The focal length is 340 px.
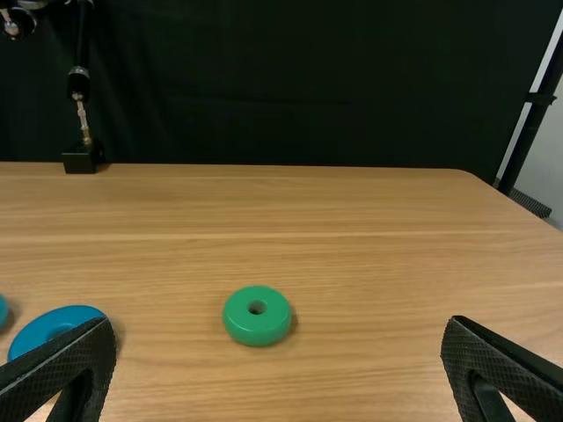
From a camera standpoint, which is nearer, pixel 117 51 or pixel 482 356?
pixel 482 356

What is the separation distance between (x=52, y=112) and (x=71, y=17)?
0.173 m

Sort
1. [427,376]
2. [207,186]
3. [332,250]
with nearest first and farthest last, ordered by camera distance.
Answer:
[427,376] → [332,250] → [207,186]

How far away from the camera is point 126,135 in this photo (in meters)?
0.668

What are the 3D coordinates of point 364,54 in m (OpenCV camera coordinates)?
(0.169, -0.301, 0.647)

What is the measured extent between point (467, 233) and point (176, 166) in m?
0.468

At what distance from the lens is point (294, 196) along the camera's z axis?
0.527 metres

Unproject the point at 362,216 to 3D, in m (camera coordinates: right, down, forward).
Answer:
(0.123, 0.006, 0.484)

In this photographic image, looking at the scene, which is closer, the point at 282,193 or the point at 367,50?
the point at 282,193

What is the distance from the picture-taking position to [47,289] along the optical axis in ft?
1.049

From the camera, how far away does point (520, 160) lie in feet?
2.624

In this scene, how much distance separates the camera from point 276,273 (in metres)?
0.363

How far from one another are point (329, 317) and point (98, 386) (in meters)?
0.251

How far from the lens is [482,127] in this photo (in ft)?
2.460

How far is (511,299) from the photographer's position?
351mm

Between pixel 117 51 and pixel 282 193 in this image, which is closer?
pixel 282 193

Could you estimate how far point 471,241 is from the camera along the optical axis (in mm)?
445

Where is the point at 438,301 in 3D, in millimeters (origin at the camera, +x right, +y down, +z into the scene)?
(163, 90, 340)

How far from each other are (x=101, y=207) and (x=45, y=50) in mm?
339

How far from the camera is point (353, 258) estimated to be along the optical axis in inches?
15.69

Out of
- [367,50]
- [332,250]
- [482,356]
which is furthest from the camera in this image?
[367,50]

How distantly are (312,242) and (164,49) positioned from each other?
44.7cm

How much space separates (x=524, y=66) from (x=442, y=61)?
0.184 m
